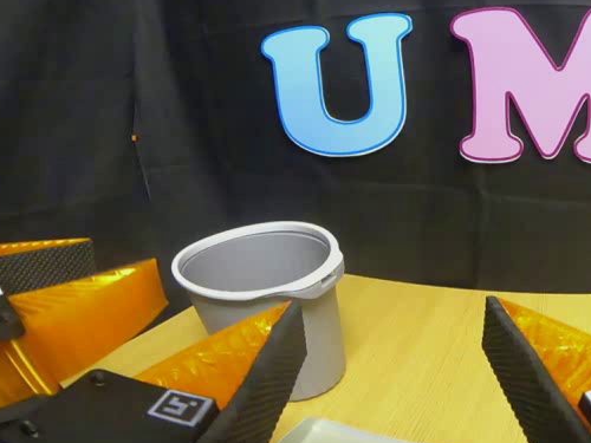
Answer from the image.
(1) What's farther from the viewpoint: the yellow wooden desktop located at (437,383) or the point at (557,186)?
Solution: The point at (557,186)
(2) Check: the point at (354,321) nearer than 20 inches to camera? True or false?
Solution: False
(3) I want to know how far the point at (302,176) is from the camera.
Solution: 869 millimetres
